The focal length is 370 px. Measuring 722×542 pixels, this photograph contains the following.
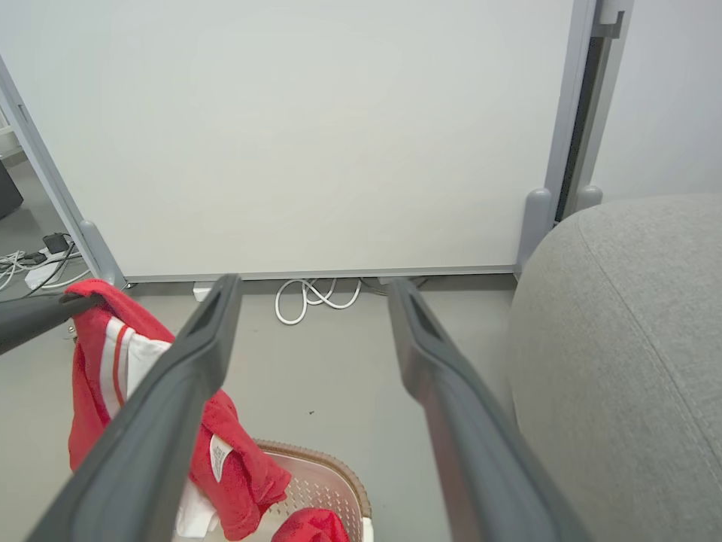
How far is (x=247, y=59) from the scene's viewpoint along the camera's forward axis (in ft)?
1.848

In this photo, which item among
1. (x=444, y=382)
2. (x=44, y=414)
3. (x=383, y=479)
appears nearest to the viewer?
(x=444, y=382)

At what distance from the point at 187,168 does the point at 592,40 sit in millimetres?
693

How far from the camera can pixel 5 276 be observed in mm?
1049

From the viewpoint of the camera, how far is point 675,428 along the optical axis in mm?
217

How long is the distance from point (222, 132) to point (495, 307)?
2.082 ft

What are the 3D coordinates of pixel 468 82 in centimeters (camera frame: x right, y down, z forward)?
(16.3, -28.9, 57.2)

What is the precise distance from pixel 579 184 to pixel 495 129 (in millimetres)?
182

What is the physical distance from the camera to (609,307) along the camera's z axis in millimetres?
302

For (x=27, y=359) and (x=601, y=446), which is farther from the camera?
(x=27, y=359)

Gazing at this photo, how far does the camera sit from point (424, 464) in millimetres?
531

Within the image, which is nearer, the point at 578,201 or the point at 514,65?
the point at 514,65

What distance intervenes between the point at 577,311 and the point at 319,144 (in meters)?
0.478

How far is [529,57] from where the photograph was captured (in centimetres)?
54.9

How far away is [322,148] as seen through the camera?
64.3 centimetres

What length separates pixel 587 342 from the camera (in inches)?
11.98

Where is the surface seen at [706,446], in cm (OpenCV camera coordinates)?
(18.1, 9.2, 20.2)

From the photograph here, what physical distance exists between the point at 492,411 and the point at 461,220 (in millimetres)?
674

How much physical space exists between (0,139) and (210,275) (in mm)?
2585

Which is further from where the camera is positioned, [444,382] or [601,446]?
[601,446]

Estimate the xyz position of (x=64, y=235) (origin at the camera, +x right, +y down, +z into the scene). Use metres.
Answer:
(-1.025, -0.124, 1.141)

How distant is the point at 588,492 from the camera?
10.37 inches

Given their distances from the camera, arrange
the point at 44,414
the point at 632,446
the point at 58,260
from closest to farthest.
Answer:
the point at 632,446 < the point at 44,414 < the point at 58,260
